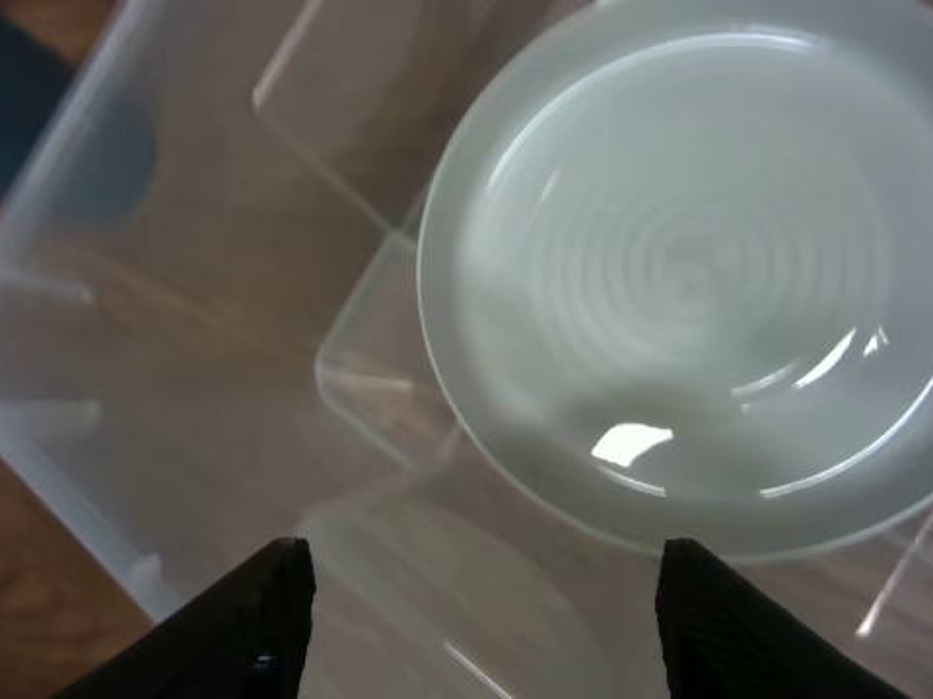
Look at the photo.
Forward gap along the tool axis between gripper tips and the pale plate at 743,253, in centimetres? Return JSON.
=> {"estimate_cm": 14.6}
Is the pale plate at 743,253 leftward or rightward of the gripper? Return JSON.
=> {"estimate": "right"}
